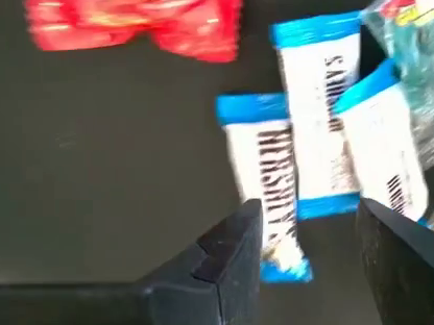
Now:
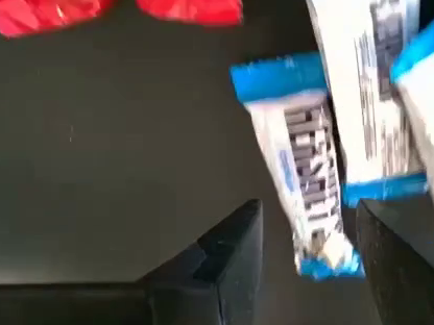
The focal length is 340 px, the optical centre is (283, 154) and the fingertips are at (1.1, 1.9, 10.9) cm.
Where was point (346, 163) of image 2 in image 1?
[300, 180]
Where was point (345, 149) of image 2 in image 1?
[300, 168]
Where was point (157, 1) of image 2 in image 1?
[171, 39]
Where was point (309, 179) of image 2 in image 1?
[270, 189]
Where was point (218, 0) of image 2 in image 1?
[218, 44]
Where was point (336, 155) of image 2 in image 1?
[293, 172]
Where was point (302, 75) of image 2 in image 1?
[270, 108]
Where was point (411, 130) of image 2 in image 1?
[350, 156]
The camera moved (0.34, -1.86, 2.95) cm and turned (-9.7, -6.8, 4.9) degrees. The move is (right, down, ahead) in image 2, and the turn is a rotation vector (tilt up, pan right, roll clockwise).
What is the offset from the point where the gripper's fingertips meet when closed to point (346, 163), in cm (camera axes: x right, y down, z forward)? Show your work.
In image 1: (300, 180)
Lens distortion: small
Corrected for the turn = (300, 180) rotated by (9.7, 6.8, -4.9) degrees = (341, 119)
Shift in y = 119 - 163 = -44 px
Pixels from centre = 119 - 154 = -35 px
Depth = (focal length · move down - pixels from centre · move ahead) / shift = (340 · (-1.86) - (-35) · 2.95) / (-44) = (-632.4 - (-103.25)) / (-44) = -529.15 / (-44) = 12.0 cm
Right of the camera = (x - centre x) · depth / focal length = (346 - 283) · 12.0 / 340 = 2.2 cm
Down from the camera = (y - centre y) · depth / focal length = (163 - 154) · 12.0 / 340 = 0.3 cm
Offset = (right, down, depth) - fingertips = (2.2, 0.3, 12.0) - (1.1, 1.9, 10.9) = (1.1, -1.6, 1.1) cm
Between the fingers? no
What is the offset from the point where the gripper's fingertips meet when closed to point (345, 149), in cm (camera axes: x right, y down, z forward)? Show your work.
In image 1: (300, 168)
Lens distortion: small
Corrected for the turn = (300, 168) rotated by (9.7, 6.8, -4.9) degrees = (340, 107)
Shift in y = 107 - 149 = -42 px
Pixels from centre = 107 - 154 = -47 px
Depth = (focal length · move down - pixels from centre · move ahead) / shift = (340 · (-1.86) - (-47) · 2.95) / (-42) = (-632.4 - (-138.65)) / (-42) = -493.75 / (-42) = 11.8 cm
Right of the camera = (x - centre x) · depth / focal length = (345 - 283) · 11.8 / 340 = 2.2 cm
Down from the camera = (y - centre y) · depth / focal length = (149 - 154) · 11.8 / 340 = -0.2 cm
Offset = (right, down, depth) - fingertips = (2.2, -0.2, 11.8) - (1.1, 1.9, 10.9) = (1.1, -2.1, 0.9) cm
Between the fingers? maybe
